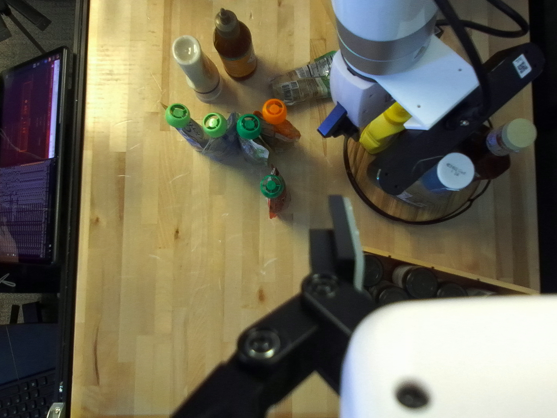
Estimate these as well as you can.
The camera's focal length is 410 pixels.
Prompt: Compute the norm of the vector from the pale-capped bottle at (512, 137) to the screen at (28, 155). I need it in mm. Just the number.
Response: 756

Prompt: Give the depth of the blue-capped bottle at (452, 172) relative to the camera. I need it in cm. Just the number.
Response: 44.1

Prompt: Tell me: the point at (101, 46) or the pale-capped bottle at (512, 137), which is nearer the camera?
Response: pale-capped bottle at (512, 137)

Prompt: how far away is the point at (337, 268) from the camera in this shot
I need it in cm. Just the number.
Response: 12.1

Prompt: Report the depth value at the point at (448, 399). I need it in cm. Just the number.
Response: 6.9

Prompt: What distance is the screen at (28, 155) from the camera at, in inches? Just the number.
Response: 28.7

